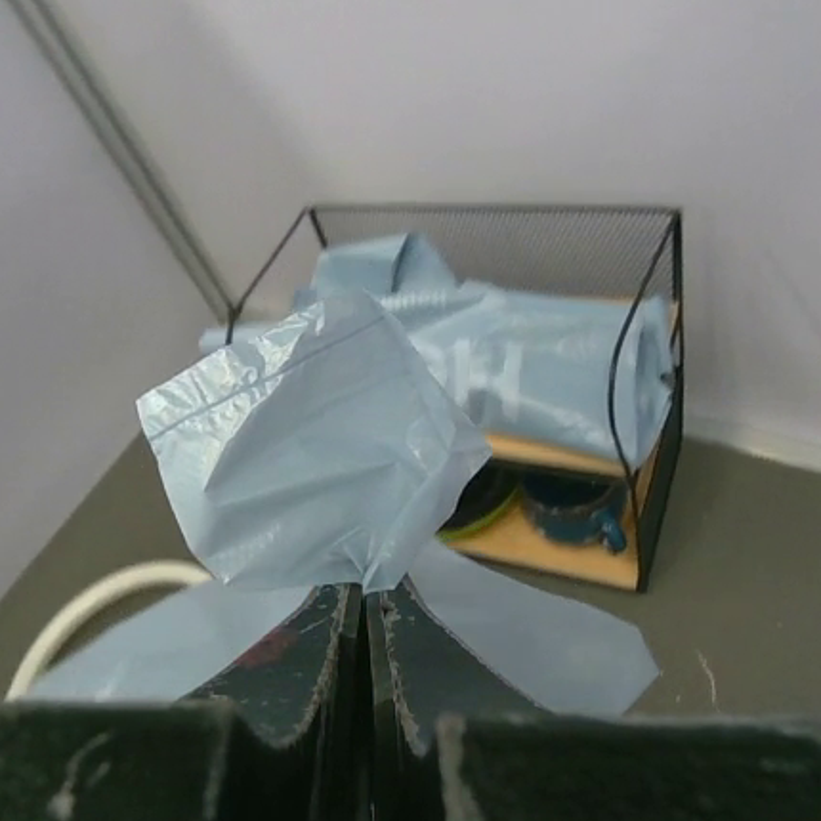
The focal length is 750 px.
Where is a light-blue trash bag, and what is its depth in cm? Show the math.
Pixel: (315, 455)
Edges: (182, 527), (449, 399)
Apparent size = √((449 - 182)² + (527 - 399)²) = 296 px
True size ≈ 4.6 cm
Depth = focal length × true size / apparent size = 750 × 4.6 / 296 = 11.7 cm
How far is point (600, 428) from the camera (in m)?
0.464
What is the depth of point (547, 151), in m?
0.554
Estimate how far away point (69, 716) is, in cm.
3.3
